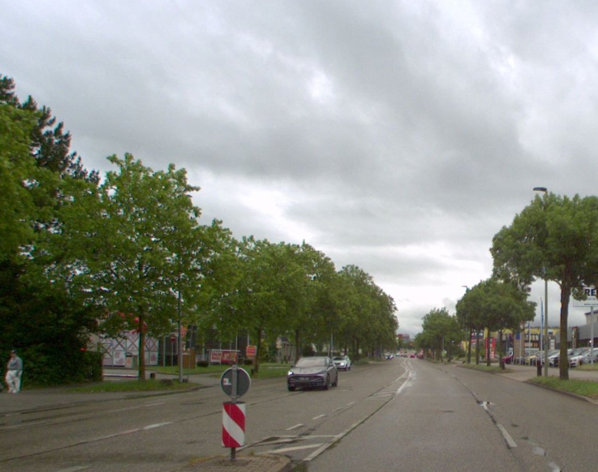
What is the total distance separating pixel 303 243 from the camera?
59.0 m

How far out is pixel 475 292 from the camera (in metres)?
41.4

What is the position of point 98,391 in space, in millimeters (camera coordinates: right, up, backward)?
(-8856, -7160, -27671)

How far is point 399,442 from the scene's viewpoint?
939 centimetres

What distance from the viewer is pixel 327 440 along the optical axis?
10.3 m

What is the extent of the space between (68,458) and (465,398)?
1276 centimetres

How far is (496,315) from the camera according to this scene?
38.8 meters

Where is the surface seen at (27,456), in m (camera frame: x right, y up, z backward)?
(-4.45, -3.74, -10.28)

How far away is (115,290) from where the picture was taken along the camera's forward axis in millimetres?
30723

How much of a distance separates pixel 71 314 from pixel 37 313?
125 inches

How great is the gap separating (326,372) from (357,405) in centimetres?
877

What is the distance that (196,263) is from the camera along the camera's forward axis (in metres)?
31.4

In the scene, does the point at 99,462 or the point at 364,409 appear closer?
the point at 99,462

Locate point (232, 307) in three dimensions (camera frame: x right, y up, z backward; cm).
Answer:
(-429, -503, -4116)

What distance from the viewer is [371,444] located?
9.40 meters

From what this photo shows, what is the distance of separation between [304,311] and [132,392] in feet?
69.6

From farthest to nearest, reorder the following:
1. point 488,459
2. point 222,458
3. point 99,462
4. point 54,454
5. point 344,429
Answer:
point 344,429, point 54,454, point 99,462, point 222,458, point 488,459

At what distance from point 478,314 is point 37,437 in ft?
114

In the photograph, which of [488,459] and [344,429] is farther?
[344,429]

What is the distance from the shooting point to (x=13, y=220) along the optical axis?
1721cm

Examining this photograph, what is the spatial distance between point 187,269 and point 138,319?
3523mm

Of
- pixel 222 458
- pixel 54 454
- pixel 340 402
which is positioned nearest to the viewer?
pixel 222 458

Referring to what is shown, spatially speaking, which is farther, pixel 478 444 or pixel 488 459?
pixel 478 444
